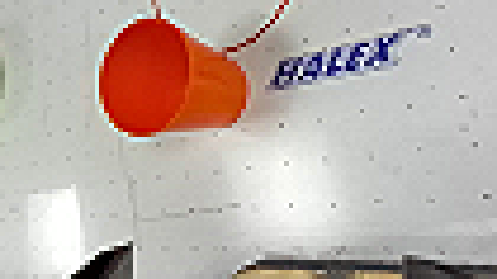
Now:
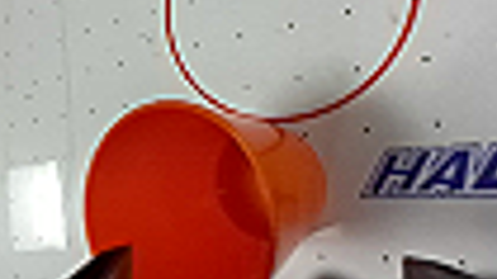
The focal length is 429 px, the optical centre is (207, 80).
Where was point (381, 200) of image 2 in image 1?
[277, 91]
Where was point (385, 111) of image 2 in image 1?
[279, 37]
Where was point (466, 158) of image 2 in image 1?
[320, 58]
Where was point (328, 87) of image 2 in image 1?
[250, 29]
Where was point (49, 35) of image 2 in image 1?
[76, 17]
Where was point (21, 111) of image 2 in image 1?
[55, 72]
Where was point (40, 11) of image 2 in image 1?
[70, 2]
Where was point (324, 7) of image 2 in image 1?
out of view
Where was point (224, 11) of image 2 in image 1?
out of view
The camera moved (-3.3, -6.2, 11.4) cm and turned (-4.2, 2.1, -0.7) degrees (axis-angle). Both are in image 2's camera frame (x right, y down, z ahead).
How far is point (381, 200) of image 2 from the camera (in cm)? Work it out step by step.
Same point in image 1: (277, 91)
Lens distortion: small
Without the rotation = (277, 91) rotated by (4.2, -2.1, 0.7) degrees = (261, 60)
Shift in y = 60 - 200 = -140 px
Pixels from centre = 60 - 80 = -20 px
Depth = (focal length × move down - pixels from centre × move ahead) / shift = (429 × (-6.2) - (-20) × 11.4) / (-140) = (-2659.8 - (-228)) / (-140) = -2431.8 / (-140) = 17.4 cm
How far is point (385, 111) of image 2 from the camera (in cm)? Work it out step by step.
Same point in image 1: (279, 37)
Lens distortion: small
Without the rotation = (279, 37) rotated by (4.2, -2.1, 0.7) degrees = (264, 6)
Shift in x = 264 - 385 = -121 px
Pixels from centre = 264 - 207 = 57 px
Depth = (focal length × move right - pixels from centre × move ahead) / shift = (429 × (-3.3) - 57 × 11.4) / (-121) = (-1415.7 - 649.8) / (-121) = -2065.5 / (-121) = 17.1 cm
